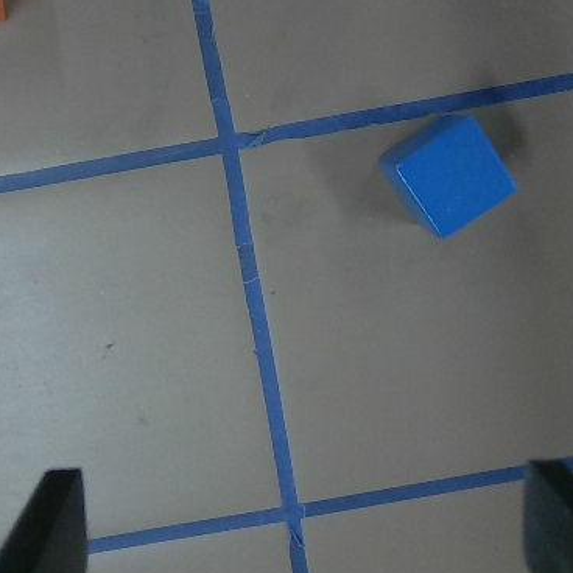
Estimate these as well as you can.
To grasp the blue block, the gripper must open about 5.2 centimeters.
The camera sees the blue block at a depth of 38.3 centimeters.
